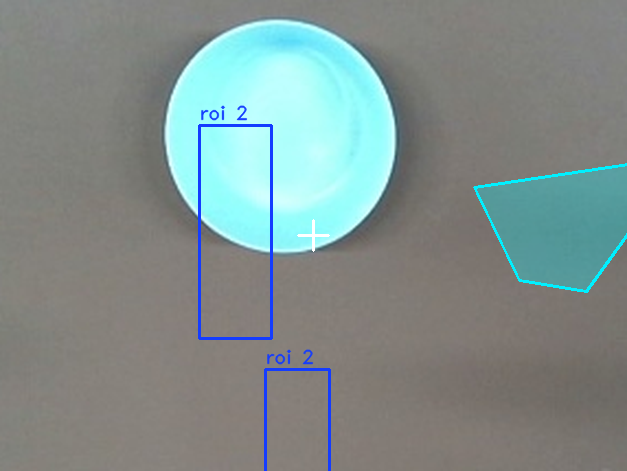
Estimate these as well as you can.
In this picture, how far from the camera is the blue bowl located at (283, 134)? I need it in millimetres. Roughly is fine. Around 487mm
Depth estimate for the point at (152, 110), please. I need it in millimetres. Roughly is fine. Around 488mm
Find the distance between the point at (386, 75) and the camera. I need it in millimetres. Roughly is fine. Around 480mm
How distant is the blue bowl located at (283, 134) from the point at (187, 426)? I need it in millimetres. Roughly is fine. Around 196mm
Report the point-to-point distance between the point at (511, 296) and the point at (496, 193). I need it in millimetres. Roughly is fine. Around 64mm
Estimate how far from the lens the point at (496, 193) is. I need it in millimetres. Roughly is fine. Around 493mm
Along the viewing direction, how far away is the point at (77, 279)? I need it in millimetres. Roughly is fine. Around 514mm
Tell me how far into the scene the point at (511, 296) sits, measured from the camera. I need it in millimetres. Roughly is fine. Around 509mm
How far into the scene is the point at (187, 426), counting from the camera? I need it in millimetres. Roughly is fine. Around 537mm
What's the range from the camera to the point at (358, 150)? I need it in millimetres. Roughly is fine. Around 481mm
